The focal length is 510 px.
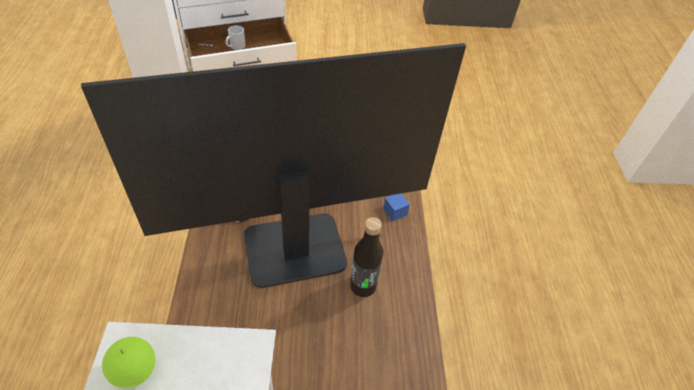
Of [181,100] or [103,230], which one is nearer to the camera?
[181,100]

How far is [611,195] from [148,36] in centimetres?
218.2

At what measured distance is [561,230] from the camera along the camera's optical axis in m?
2.150

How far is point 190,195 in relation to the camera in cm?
94.9

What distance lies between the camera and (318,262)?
3.783ft

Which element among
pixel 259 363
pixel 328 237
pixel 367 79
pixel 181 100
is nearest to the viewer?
pixel 259 363

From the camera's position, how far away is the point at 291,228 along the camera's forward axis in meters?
1.066

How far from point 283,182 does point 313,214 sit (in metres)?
0.315

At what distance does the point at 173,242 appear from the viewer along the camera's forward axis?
1.995 m

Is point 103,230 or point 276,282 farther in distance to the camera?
point 103,230

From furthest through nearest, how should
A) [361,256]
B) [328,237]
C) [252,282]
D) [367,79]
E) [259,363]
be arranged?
[328,237] → [252,282] → [361,256] → [367,79] → [259,363]

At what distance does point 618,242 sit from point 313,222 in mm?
1523

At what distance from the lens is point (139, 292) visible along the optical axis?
1850 mm

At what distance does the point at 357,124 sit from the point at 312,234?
1.219 feet

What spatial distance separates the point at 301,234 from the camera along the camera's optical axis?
109.2 centimetres

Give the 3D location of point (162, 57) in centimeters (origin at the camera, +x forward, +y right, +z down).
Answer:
(230.1, -83.8, -62.4)

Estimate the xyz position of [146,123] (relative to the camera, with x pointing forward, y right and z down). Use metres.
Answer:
(0.799, -0.316, -0.113)

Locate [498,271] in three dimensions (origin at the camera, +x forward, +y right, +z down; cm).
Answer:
(200.0, 59.7, 30.1)

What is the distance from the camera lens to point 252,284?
111.9 cm

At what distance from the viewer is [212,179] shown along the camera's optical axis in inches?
36.73

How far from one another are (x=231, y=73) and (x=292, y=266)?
51.0 centimetres

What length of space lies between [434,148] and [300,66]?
0.363 meters
